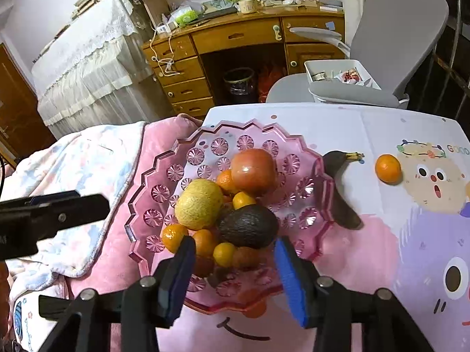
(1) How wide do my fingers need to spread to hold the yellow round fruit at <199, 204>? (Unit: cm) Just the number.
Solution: 5.9
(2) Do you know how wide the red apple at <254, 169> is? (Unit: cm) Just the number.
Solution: 5.9
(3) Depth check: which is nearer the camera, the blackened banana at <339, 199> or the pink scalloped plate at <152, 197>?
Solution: blackened banana
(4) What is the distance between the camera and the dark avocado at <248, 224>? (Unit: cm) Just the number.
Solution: 24.0
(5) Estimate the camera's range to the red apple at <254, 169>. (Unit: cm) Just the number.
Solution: 26.4
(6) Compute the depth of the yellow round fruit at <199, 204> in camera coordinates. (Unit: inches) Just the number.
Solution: 10.4
